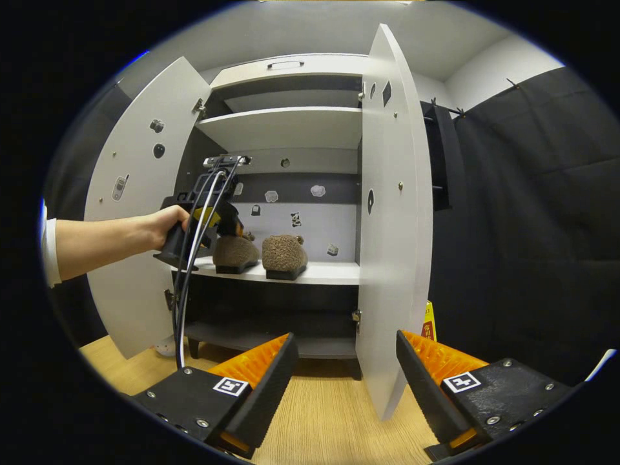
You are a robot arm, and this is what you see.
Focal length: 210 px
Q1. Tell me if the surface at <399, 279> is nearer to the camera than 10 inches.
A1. yep

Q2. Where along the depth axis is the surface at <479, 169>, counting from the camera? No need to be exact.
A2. ~29 inches

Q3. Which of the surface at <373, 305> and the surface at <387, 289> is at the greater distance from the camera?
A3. the surface at <373, 305>

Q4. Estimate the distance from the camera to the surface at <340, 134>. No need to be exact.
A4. ~23 inches

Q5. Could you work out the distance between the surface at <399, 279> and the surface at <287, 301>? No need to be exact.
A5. ~23 inches

